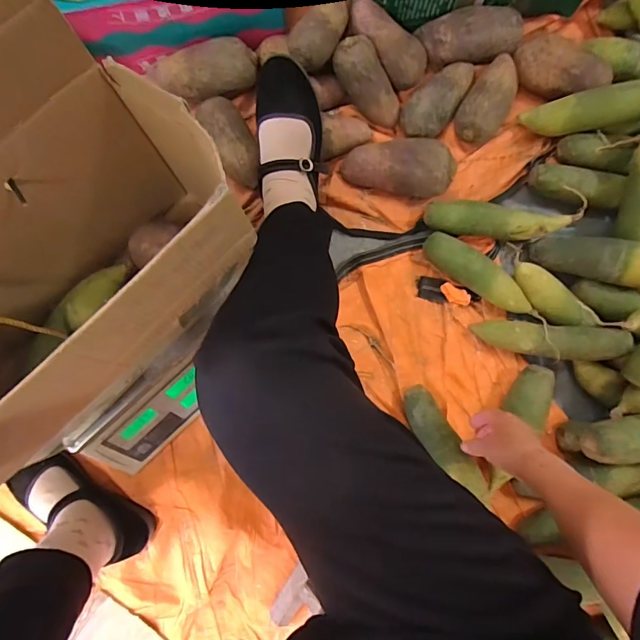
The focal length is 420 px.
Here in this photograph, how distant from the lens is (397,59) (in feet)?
2.124

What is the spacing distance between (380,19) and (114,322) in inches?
23.31

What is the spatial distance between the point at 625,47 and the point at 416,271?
48.1cm

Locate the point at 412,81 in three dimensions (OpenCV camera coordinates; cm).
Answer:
(14.7, -38.1, 67.7)

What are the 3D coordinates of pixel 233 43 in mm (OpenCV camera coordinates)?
(-126, -403, 619)

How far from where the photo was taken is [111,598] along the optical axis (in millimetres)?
636

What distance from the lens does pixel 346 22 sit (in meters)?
0.624

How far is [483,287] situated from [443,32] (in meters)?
0.405

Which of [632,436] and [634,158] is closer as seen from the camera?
[632,436]

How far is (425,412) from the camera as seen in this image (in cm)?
62.0

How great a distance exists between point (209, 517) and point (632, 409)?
0.635 meters

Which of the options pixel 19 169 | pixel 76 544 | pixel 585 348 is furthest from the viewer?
pixel 585 348

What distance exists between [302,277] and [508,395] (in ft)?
1.401

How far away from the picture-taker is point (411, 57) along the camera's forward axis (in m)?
0.653

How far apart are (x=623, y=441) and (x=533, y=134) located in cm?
49.5

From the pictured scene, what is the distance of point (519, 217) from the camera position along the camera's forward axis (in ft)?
2.160

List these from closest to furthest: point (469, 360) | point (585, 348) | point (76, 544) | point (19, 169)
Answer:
point (19, 169) < point (76, 544) < point (585, 348) < point (469, 360)

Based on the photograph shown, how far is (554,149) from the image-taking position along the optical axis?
0.691 metres

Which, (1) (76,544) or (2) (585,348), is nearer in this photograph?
(1) (76,544)

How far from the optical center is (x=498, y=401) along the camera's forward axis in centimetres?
66.8

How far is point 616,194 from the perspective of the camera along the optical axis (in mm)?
644

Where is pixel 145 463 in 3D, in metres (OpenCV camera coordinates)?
(-0.262, 0.215, 0.637)

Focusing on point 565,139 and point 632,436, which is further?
point 565,139
